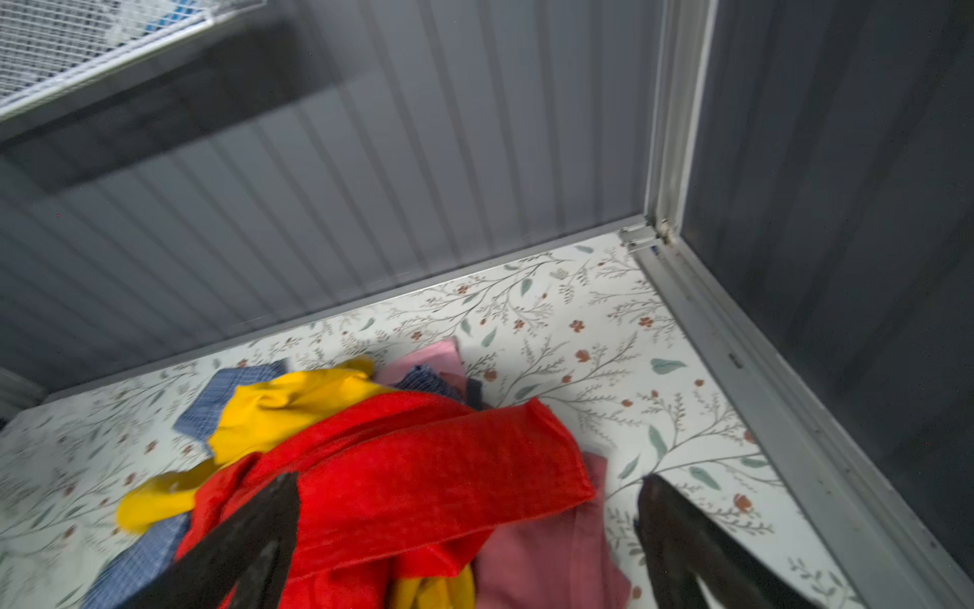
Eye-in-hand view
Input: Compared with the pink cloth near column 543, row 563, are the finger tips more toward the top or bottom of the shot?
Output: The finger tips are nearer the top of the shot than the pink cloth near column 543, row 563.
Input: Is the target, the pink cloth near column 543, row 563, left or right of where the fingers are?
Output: The answer is right.
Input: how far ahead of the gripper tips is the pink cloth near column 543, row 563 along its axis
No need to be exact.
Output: 0.06 meters forward.
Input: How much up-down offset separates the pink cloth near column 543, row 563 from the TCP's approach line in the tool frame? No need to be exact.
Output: Approximately 0.15 meters down.
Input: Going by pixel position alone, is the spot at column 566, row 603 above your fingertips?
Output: No.
